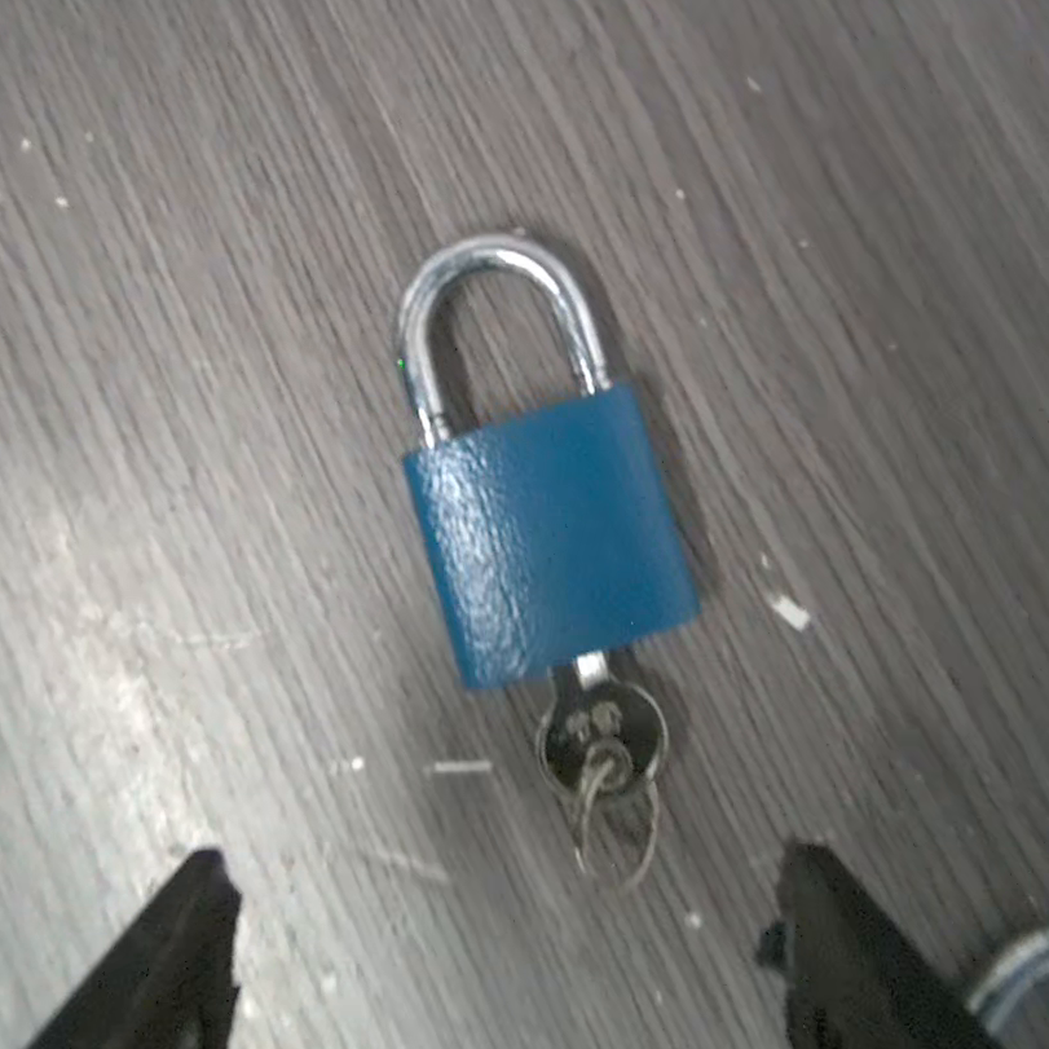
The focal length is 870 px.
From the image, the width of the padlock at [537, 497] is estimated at four centimetres.
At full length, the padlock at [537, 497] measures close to six centimetres.
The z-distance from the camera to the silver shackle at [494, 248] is fourteen centimetres.
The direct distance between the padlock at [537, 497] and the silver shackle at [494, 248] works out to four centimetres.
